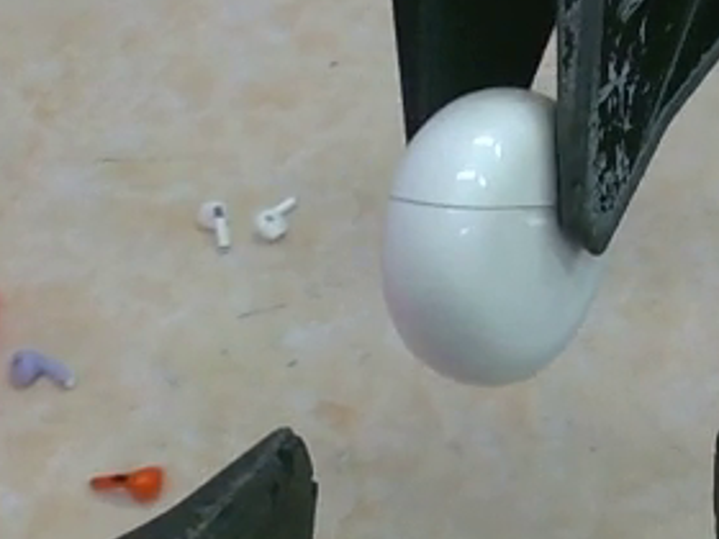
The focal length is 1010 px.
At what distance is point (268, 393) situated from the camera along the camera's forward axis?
1.564 feet

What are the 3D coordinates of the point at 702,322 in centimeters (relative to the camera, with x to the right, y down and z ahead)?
(16.4, 2.5, 46.4)

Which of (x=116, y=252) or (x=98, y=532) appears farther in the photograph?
(x=116, y=252)

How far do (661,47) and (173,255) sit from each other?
0.42m

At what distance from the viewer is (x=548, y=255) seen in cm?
15.4

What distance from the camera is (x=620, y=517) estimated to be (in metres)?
0.40

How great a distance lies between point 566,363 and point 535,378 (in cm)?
1.7

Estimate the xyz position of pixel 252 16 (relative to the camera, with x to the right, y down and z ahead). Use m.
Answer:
(-0.069, -0.168, 0.699)

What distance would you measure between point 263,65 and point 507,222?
0.53 meters

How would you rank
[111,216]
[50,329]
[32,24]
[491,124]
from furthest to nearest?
[32,24]
[111,216]
[50,329]
[491,124]

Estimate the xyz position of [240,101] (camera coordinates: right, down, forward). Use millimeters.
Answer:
(-71, -102, 636)

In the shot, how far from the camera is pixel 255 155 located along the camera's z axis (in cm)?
59.9

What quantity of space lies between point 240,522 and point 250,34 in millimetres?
602

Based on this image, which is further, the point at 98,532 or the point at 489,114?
the point at 98,532

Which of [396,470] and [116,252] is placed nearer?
[396,470]

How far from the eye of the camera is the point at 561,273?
156mm

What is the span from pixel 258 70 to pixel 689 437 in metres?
0.37

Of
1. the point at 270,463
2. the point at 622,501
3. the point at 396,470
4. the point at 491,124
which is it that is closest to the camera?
the point at 270,463

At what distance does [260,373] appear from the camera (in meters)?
0.49

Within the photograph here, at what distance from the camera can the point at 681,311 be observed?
18.55 inches

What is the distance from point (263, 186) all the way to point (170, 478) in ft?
0.62

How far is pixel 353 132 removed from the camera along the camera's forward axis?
59.9 centimetres

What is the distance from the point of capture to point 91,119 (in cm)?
64.4
